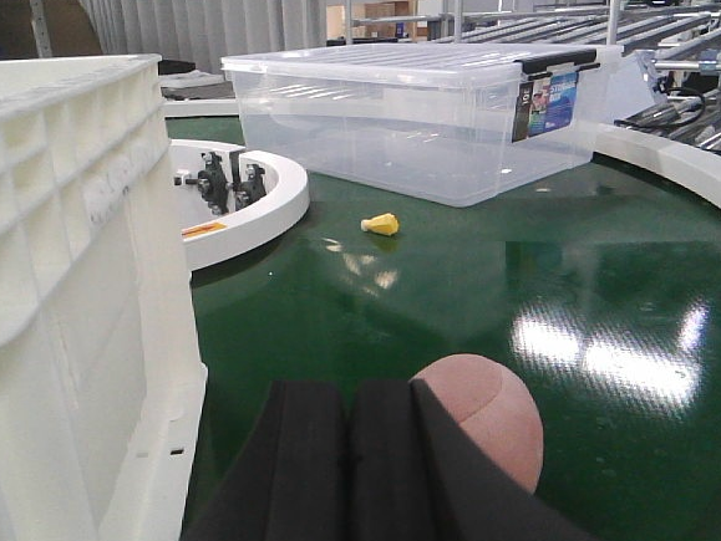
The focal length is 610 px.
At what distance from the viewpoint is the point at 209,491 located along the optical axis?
13.86 inches

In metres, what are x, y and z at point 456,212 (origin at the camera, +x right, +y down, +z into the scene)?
(0.123, -0.075, 0.789)

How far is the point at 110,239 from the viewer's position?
267 mm

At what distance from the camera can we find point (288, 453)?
9.1 centimetres

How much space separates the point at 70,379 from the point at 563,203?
692 millimetres

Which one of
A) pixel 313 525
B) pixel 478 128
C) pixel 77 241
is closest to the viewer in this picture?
pixel 313 525

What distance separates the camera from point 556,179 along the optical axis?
2.909ft

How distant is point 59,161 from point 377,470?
0.16 metres

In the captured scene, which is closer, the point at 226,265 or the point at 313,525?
the point at 313,525

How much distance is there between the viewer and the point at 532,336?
496 millimetres

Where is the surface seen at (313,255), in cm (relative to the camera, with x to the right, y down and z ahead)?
(-5.2, -1.6, 67.8)

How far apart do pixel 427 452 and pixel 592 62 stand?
904mm

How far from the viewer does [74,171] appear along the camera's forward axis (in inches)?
8.36

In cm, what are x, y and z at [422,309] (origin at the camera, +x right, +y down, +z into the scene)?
(5.5, 3.4, 54.6)

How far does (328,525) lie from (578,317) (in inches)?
18.87

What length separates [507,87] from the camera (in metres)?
0.77

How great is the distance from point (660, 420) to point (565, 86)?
58.8 centimetres

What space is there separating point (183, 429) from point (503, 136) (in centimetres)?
59.2

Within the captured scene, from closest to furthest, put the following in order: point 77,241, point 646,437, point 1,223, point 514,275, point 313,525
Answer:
point 313,525, point 1,223, point 77,241, point 646,437, point 514,275

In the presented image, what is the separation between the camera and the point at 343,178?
0.97 meters

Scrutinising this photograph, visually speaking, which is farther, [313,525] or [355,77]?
[355,77]

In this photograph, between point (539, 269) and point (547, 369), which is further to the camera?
point (539, 269)

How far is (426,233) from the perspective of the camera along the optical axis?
2.371 ft
